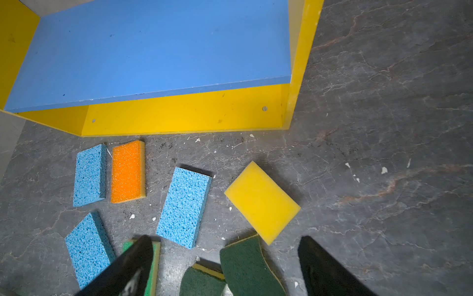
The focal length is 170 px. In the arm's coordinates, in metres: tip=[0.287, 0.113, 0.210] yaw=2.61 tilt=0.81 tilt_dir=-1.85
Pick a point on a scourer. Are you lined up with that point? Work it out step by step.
Scourer: pixel (265, 205)
Where the gripper would land if lowered straight down: (252, 218)
Error right in the image ≈ 0.021 m
Error up in the image ≈ 0.018 m
Image right, in the arm's axes = (cos(yaw), sin(yaw)) = (cos(2.61), sin(2.61)) = (-0.862, 0.507)
Image up, in the arm's axes = (-sin(yaw), cos(yaw)) = (-0.507, -0.862)
Move = error right × image right + error up × image up = 0.021 × (-0.862, 0.507) + 0.018 × (-0.507, -0.862) = (-0.027, -0.005) m
New position = tip + move = (0.287, 0.113) + (-0.027, -0.005) = (0.260, 0.108) m
Length of the move = √((-0.027)² + (-0.005)²) = 0.027 m
Lined up (within 0.02 m)? 0.027 ≥ 0.02, so no
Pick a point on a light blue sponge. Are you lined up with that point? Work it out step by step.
Light blue sponge: pixel (184, 205)
Where the gripper would land if lowered straight down: (252, 218)
Error right in the image ≈ -0.122 m
Error up in the image ≈ 0.019 m
Image right, in the arm's axes = (cos(yaw), sin(yaw)) = (cos(2.61), sin(2.61)) = (-0.862, 0.507)
Image up, in the arm's axes = (-sin(yaw), cos(yaw)) = (-0.507, -0.862)
Move = error right × image right + error up × image up = -0.122 × (-0.862, 0.507) + 0.019 × (-0.507, -0.862) = (0.096, -0.078) m
New position = tip + move = (0.287, 0.113) + (0.096, -0.078) = (0.383, 0.035) m
Length of the move = √(0.096² + (-0.078)²) = 0.124 m
Lined up (within 0.02 m)? 0.124 ≥ 0.02, so no
